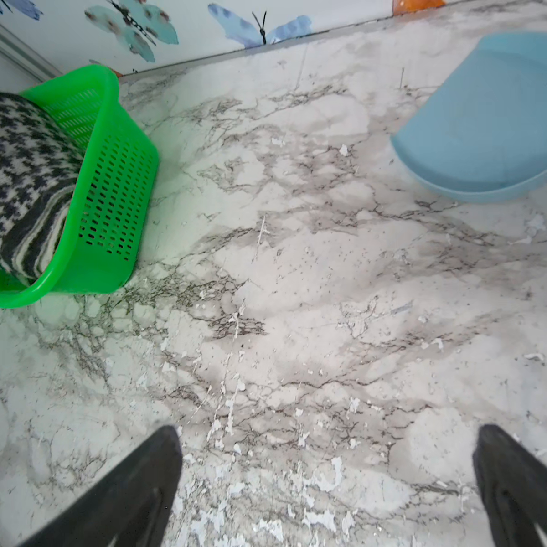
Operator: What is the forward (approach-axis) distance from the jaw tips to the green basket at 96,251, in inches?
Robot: About 8.9 in.
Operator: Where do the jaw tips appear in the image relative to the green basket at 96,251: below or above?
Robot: The jaw tips appear below the green basket at 96,251 in the image.
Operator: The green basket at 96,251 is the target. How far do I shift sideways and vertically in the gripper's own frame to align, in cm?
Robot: It's 23.3 cm left and 3.6 cm down in the gripper's frame.
